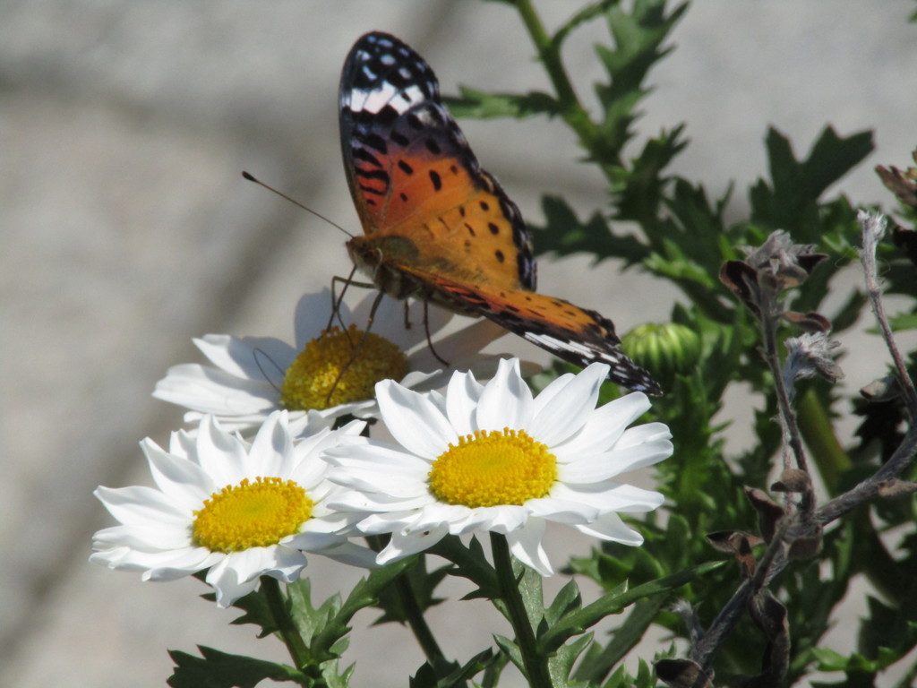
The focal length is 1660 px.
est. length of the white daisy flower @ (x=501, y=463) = 1.4 inches
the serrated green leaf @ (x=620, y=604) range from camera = 6.7 inches
